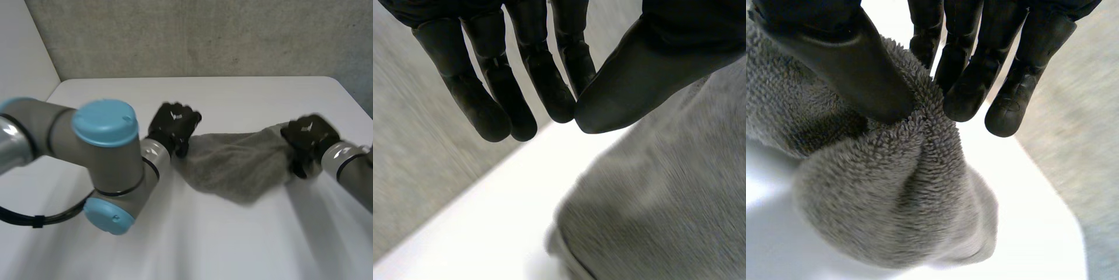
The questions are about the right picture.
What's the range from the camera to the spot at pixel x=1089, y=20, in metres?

Approx. 0.498 metres

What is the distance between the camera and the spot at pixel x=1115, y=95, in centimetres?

Approx. 50.5 centimetres

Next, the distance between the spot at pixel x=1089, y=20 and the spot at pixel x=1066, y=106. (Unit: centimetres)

Approx. 19.2 centimetres

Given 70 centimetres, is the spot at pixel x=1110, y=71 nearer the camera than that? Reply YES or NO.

YES

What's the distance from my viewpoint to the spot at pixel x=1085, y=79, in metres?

Approx. 0.526 metres

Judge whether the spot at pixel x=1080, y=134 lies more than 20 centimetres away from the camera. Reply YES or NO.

YES

